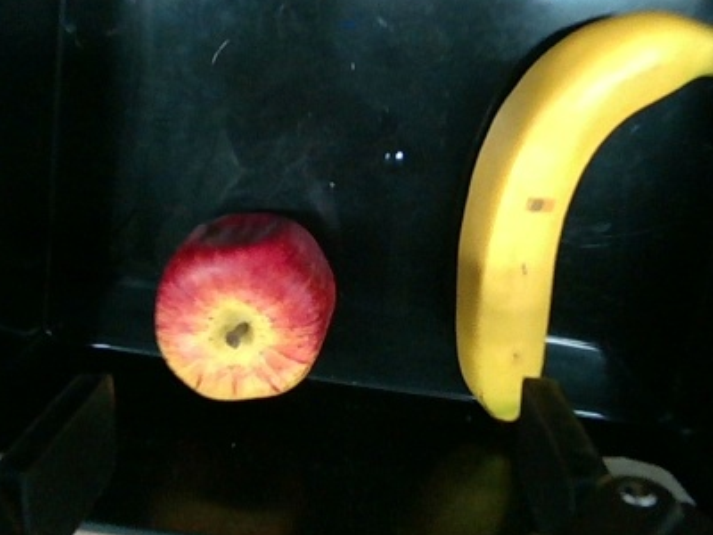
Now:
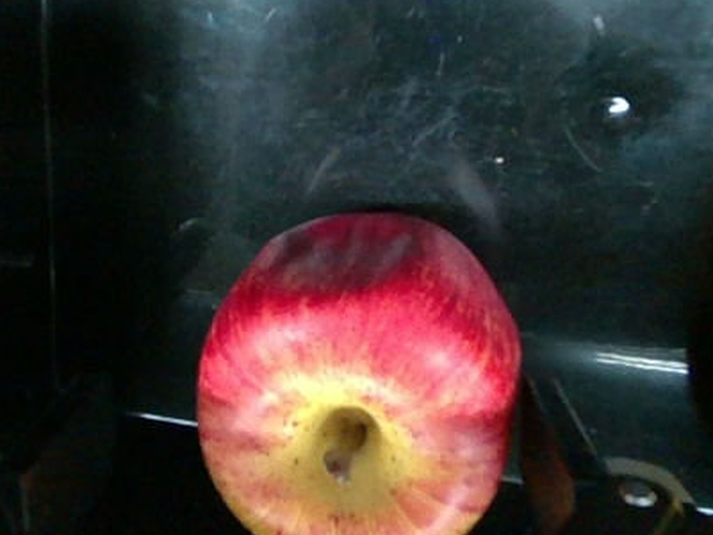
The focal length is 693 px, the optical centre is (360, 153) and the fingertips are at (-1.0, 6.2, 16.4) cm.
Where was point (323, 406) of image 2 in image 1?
[226, 308]
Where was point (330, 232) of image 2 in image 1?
[232, 222]
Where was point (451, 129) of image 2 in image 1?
[304, 165]
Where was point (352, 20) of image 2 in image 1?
[248, 101]
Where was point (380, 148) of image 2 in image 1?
[263, 176]
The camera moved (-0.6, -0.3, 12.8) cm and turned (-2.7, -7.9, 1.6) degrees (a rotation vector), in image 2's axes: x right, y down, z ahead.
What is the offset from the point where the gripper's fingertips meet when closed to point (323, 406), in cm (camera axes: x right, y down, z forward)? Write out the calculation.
Match in image 1: (226, 308)
Lens distortion: small
Corrected for the turn = (226, 308) rotated by (2.7, 7.9, -1.6) degrees = (328, 274)
Parallax in y = 274 - 406 = -132 px
Pixels from centre = 274 - 153 = 121 px
Depth = (focal length * move down - pixels from centre * move ahead) / parallax = (693 * (-0.3) - 121 * 12.8) / (-132) = (-207.9 - 1548.8) / (-132) = -1756.7 / (-132) = 13.3 cm
Right of the camera = (x - centre x) * depth / focal length = (323 - 360) * 13.3 / 693 = -0.7 cm
Down from the camera = (y - centre y) * depth / focal length = (406 - 153) * 13.3 / 693 = 4.9 cm
Offset = (right, down, depth) - fingertips = (-0.7, 4.9, 13.3) - (-1.0, 6.2, 16.4) = (0.3, -1.3, -3.1) cm
If I closed now, would that point be between the fingertips? maybe
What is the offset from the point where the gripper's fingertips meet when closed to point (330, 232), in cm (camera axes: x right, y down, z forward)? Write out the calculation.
Match in image 1: (232, 222)
Lens distortion: small
Corrected for the turn = (232, 222) rotated by (2.7, 7.9, -1.6) degrees = (331, 190)
Parallax in y = 190 - 232 = -42 px
Pixels from centre = 190 - 153 = 37 px
Depth = (focal length * move down - pixels from centre * move ahead) / parallax = (693 * (-0.3) - 37 * 12.8) / (-42) = (-207.9 - 473.6) / (-42) = -681.5 / (-42) = 16.2 cm
Right of the camera = (x - centre x) * depth / focal length = (330 - 360) * 16.2 / 693 = -0.7 cm
Down from the camera = (y - centre y) * depth / focal length = (232 - 153) * 16.2 / 693 = 1.8 cm
Offset = (right, down, depth) - fingertips = (-0.7, 1.8, 16.2) - (-1.0, 6.2, 16.4) = (0.3, -4.4, -0.2) cm
If I closed now, would that point be between the fingertips? no
